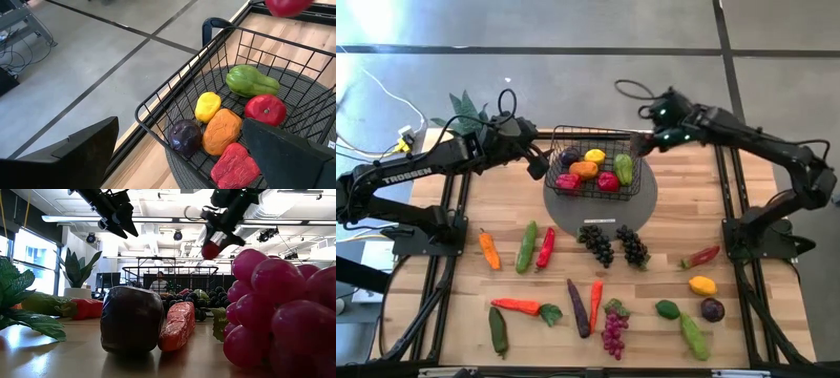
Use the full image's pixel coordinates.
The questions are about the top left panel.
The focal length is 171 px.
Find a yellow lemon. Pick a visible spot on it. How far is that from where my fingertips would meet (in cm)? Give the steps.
Where the fingertips would meet: pixel (184, 125), depth ≈ 11.0 cm
Yellow lemon: pixel (208, 105), depth ≈ 34.2 cm
Forward = object depth − fingertip depth = 34.2 − 11.0 = 23.2 cm
Right of the fingertips ≈ 6.8 cm
Down from the fingertips ≈ 0.0 cm
Distance = √(forward² + right² + down²) = √(23.2² + 6.8² + 0.0²) = 24.2 cm
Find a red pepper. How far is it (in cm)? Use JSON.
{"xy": [235, 165], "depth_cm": 25.9}
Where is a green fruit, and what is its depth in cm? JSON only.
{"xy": [251, 81], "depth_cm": 34.1}
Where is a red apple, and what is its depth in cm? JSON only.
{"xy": [265, 109], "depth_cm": 30.0}
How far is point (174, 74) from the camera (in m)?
0.301
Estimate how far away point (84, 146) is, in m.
0.068
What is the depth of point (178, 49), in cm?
184.3
